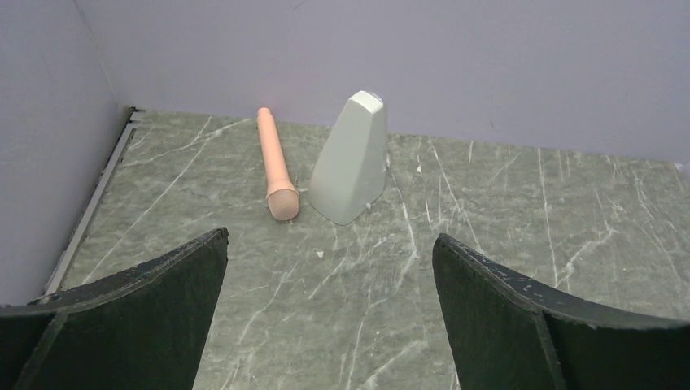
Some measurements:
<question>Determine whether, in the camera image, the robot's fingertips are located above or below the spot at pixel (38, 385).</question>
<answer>above</answer>
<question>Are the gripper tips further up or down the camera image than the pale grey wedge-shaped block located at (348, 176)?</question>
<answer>down</answer>
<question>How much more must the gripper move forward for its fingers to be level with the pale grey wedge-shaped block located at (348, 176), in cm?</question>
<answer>~24.8 cm</answer>
